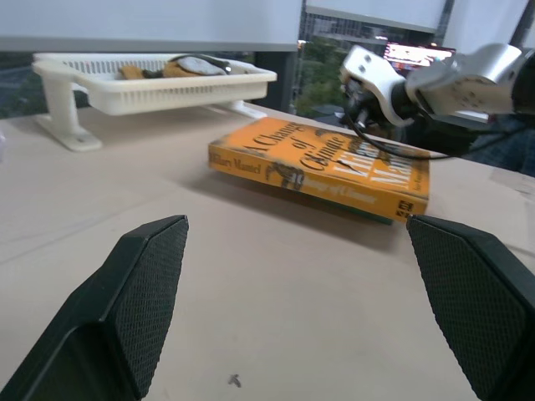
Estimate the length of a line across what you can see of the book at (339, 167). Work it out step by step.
Actual size ≈ 23.8 cm
Endpoints: (225, 136), (428, 192)
Apparent size = √((428 - 225)² + (192 - 136)²) = 211 px
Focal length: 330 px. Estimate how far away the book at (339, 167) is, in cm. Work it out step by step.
Depth = focal length · actual size / apparent size = 330 · 23.8 / 211 = 37.2 cm
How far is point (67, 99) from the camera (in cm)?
49.3
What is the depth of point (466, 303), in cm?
7.3
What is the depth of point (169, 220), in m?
0.093
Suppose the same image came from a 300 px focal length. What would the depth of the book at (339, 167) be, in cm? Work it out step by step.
Depth = focal length · actual size / apparent size = 300 · 23.8 / 211 = 33.8 cm
